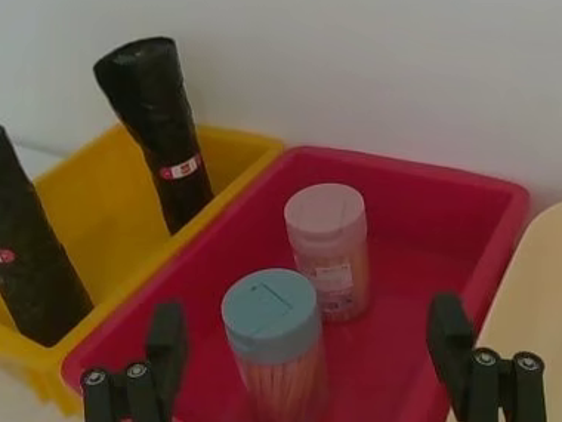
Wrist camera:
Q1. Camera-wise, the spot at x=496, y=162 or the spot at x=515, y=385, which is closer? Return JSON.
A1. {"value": "spot at x=515, y=385"}

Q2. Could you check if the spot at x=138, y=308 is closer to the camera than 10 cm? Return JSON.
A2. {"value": false}

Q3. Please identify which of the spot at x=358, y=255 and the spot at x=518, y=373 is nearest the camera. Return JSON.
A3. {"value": "spot at x=518, y=373"}

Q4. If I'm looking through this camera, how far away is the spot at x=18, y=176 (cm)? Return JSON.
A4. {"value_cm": 34.1}

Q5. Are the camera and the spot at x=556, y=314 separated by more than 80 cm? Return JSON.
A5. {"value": false}

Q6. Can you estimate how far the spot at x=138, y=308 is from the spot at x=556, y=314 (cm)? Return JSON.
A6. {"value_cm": 24.9}

